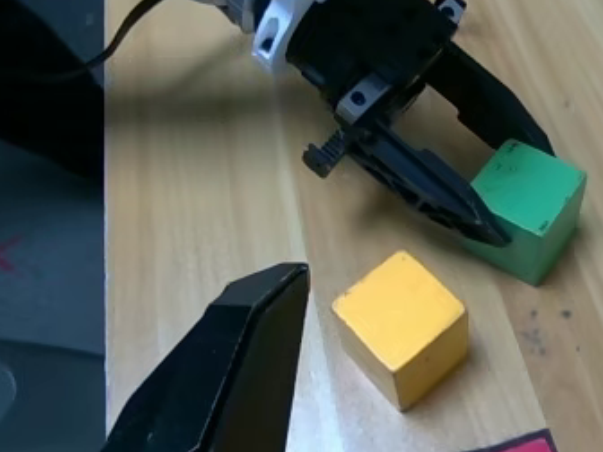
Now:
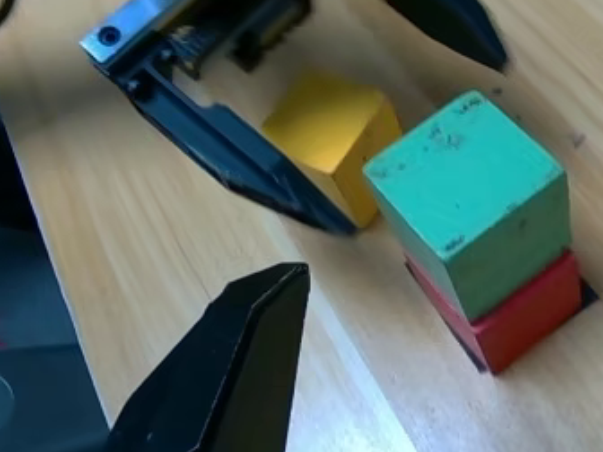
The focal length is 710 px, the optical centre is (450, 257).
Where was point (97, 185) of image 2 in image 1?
[166, 251]
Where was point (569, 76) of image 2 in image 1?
out of view
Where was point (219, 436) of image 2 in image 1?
on the gripper
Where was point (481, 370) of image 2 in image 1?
out of view
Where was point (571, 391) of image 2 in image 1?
out of view
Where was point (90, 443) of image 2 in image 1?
out of view
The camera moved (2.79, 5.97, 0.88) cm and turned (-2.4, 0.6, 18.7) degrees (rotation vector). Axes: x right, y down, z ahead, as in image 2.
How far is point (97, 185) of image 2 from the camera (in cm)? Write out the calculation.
Match in image 1: (166, 251)
Lens distortion: small
With the camera's turn undone = (166, 251) rotated by (2.4, -0.6, -18.7) degrees = (166, 315)
Disparity in y = 315 - 185 = 130 px
Pixels from centre = 315 - 257 = 58 px
Depth = (focal length * move down - pixels from centre * move ahead) / disparity = (710 * 5.97 - 58 * 0.88) / 130 = (4238.7 - 51.04) / 130 = 4187.66 / 130 = 32.2 cm
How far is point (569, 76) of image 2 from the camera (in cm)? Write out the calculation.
Match in image 1: out of view, so can't triangulate
Depth: about 30.0 cm
